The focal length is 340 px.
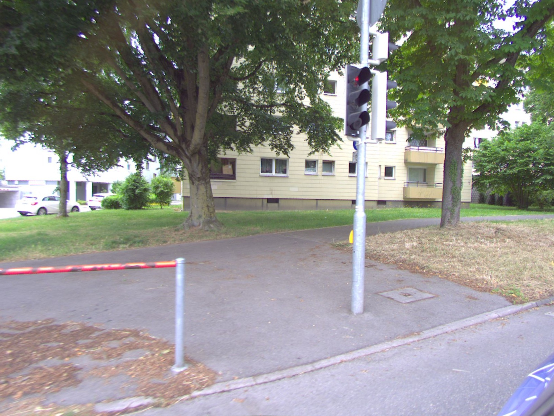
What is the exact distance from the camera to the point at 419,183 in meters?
28.1

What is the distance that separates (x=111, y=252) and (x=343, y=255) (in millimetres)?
5481

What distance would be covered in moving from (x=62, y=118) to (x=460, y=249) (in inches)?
513

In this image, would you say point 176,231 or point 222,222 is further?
point 222,222

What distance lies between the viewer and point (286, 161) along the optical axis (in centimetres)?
2308

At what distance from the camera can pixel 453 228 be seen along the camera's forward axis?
1126 cm

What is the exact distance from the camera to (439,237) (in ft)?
31.5

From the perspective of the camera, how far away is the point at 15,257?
7.47 metres

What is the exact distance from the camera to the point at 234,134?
15824mm

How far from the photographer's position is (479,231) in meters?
10.6

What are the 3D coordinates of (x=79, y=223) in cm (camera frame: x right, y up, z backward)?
(-826, -62, -1406)

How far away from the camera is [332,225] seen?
13.8m

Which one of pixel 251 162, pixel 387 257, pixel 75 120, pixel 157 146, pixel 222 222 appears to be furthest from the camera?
pixel 251 162

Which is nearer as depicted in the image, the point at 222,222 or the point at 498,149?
the point at 222,222

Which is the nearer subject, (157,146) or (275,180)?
(157,146)

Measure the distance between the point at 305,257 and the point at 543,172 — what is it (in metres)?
25.2

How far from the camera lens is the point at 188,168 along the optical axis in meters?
11.5

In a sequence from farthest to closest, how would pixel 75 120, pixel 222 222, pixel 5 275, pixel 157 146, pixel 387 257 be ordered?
1. pixel 222 222
2. pixel 75 120
3. pixel 157 146
4. pixel 387 257
5. pixel 5 275

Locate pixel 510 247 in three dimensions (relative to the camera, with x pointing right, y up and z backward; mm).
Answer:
(5324, -857, -8071)

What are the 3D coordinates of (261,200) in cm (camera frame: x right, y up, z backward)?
(-101, 46, -2213)

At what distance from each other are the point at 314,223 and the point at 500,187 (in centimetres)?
2467

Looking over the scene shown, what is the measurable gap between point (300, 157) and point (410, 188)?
9.33 meters

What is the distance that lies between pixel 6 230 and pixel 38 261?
682cm
